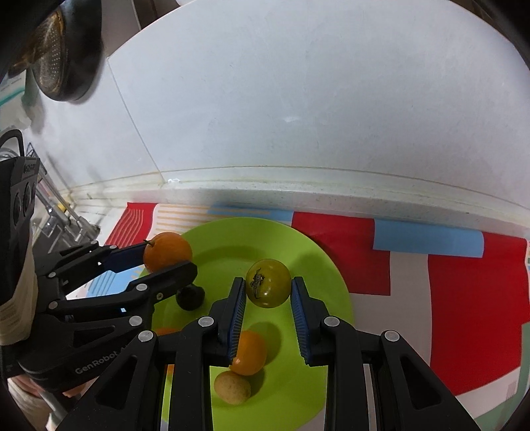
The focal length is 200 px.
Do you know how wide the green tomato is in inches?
1.0 inches
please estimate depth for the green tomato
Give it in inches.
4.1 inches
